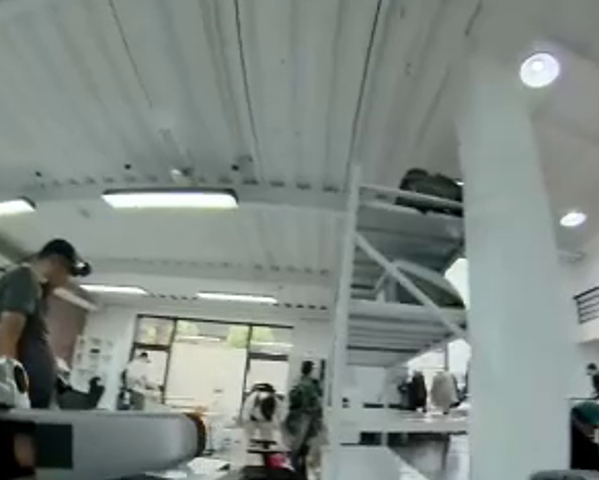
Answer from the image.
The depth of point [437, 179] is 1.29m.
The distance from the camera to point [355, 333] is 1.50m.
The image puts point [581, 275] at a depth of 5.45m.
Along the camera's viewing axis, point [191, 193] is 2.59m out.
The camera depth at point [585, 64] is 3.02m.
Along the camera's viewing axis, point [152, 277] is 5.15m out.
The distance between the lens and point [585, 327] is 4.88m.
